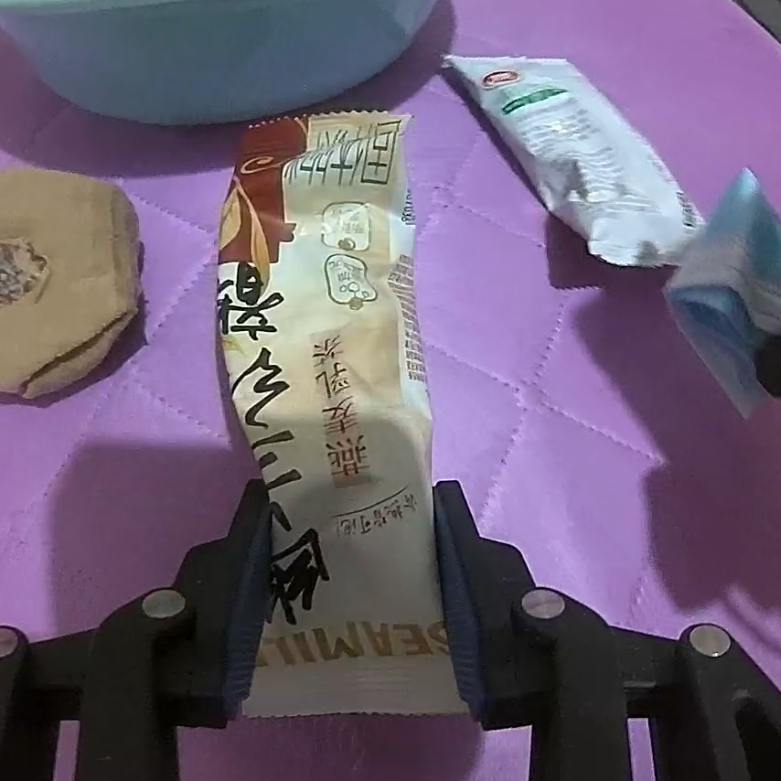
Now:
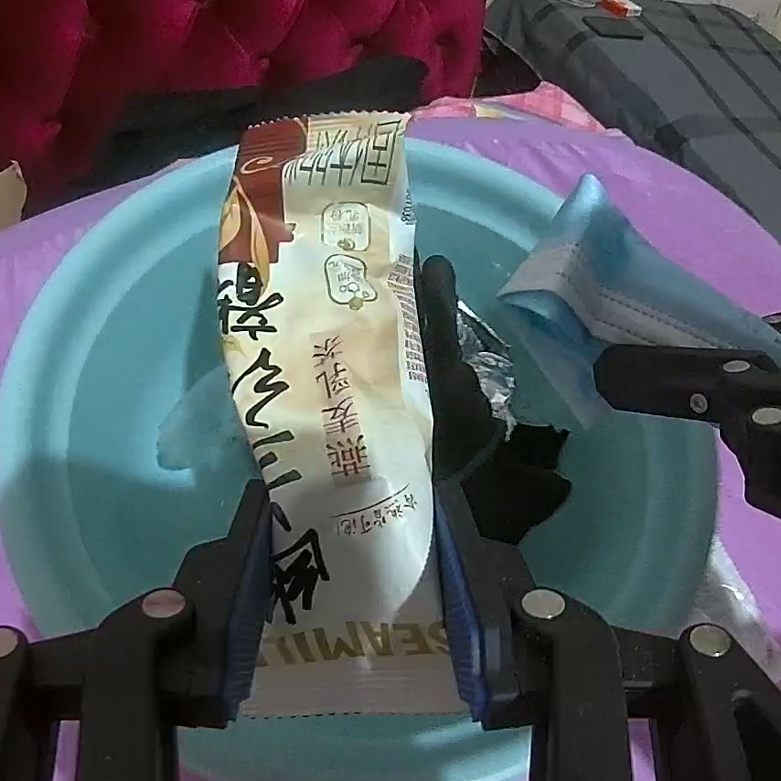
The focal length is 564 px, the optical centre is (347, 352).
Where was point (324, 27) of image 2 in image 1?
out of view
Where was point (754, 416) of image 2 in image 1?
on the gripper
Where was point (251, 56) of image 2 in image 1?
out of view
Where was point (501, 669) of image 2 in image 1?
on the gripper
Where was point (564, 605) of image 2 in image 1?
on the gripper
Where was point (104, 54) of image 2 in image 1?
out of view
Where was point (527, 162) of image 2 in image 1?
out of view
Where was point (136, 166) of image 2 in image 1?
out of view
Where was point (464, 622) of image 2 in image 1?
on the gripper
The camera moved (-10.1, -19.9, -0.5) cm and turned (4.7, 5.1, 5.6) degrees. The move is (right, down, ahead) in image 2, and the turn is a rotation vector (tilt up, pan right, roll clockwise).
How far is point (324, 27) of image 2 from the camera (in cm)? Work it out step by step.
Same point in image 1: out of view, so can't triangulate
Estimated depth ≈ 83.6 cm
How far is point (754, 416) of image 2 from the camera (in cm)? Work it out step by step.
Same point in image 1: it moves with the camera, so can't triangulate
Estimated depth ≈ 8.3 cm
